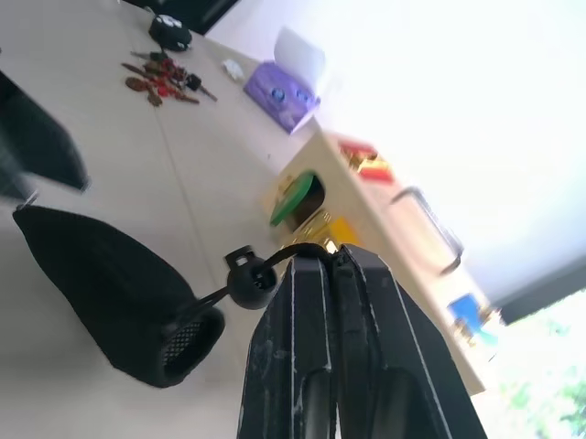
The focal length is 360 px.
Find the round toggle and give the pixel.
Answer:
(252, 284)

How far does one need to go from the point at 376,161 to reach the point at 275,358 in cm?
38.4

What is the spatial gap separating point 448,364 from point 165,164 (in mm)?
341

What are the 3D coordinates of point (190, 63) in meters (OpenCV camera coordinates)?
(-0.151, -0.243, 0.555)

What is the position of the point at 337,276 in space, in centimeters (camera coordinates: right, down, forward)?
(1.1, 1.2, 7.9)

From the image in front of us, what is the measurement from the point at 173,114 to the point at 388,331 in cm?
41.9

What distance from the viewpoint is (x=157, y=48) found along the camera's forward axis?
1.668ft

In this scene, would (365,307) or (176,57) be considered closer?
(365,307)

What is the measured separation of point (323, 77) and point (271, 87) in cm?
9.1

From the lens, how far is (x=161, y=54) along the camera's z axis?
47.9 centimetres

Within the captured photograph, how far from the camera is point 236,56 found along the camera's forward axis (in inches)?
28.20

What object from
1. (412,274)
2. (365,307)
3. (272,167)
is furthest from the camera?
(272,167)

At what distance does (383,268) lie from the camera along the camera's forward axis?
0.079m

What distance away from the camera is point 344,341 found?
6.5 centimetres

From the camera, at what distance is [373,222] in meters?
0.334

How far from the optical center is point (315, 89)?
2.021 ft

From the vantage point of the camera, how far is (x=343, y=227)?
352 mm

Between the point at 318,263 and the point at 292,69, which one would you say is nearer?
the point at 318,263
